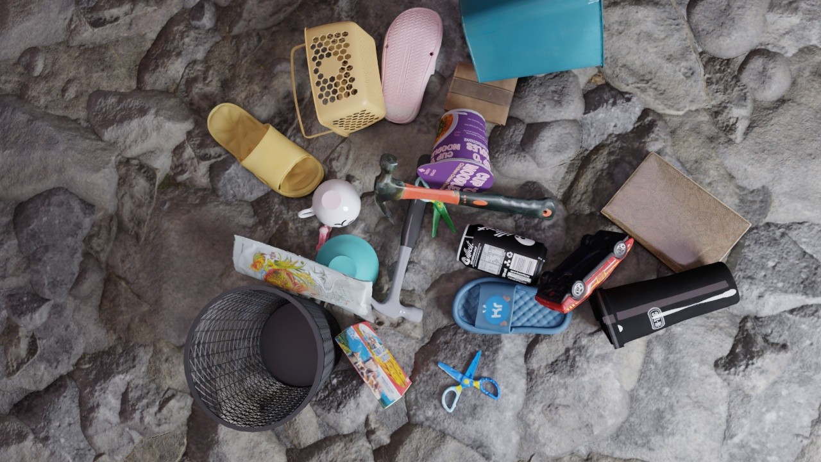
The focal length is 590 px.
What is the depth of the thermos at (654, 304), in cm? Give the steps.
Edges: (598, 322), (730, 271)
True size across the view: about 23.6 cm
Size in the image = sqrt((730 - 598)^2 + (322 - 271)^2) = 142 px
Distance from the camera = focal length * true size / size in the image = 590 * 23.6 / 142 = 98.1 cm
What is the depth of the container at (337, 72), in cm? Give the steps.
Edges: (341, 21), (342, 136)
True size across the view: about 21.3 cm
Size in the image = sqrt((342 - 341)^2 + (136 - 21)^2) = 115 px
Distance from the camera = focal length * true size / size in the image = 590 * 21.3 / 115 = 109.3 cm
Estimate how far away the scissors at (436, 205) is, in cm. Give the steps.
Edges: (416, 178), (435, 237)
True size across the view: about 11.4 cm
Size in the image = sqrt((435 - 416)^2 + (237 - 178)^2) = 62 px
Distance from the camera = focal length * true size / size in the image = 590 * 11.4 / 62 = 108.5 cm
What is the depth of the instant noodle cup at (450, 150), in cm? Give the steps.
Edges: (457, 108), (457, 190)
True size across the view: about 14.7 cm
Size in the image = 190 - 108 = 82 px
Distance from the camera = focal length * true size / size in the image = 590 * 14.7 / 82 = 105.8 cm
